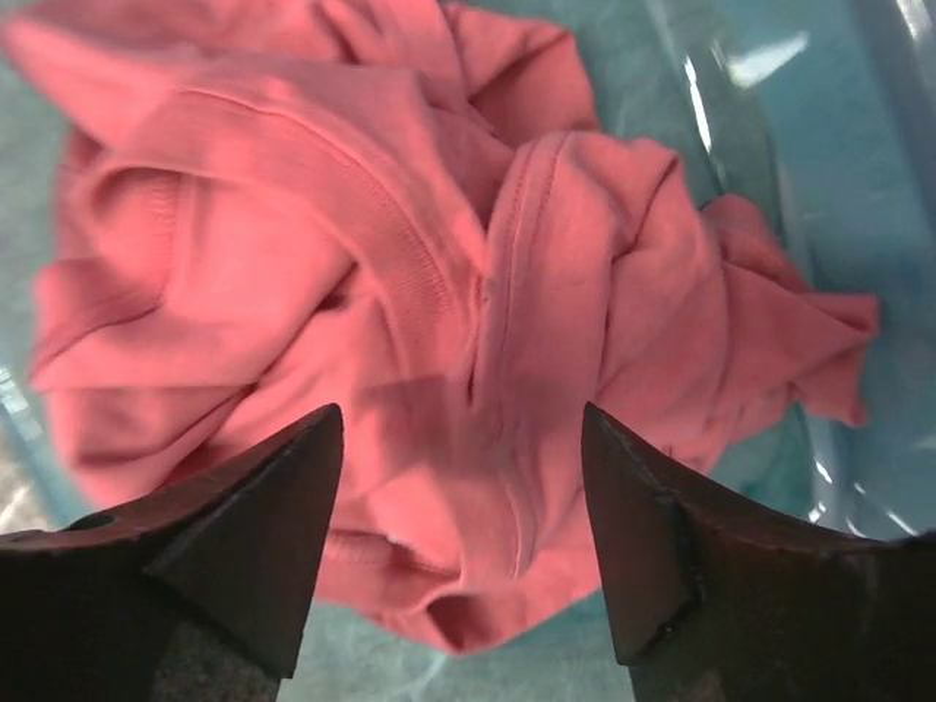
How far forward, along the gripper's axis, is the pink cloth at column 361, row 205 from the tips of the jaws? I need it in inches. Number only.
1.4

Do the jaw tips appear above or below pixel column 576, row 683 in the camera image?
above

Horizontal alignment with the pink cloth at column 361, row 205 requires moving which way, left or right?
left

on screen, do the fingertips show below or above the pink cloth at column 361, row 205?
below

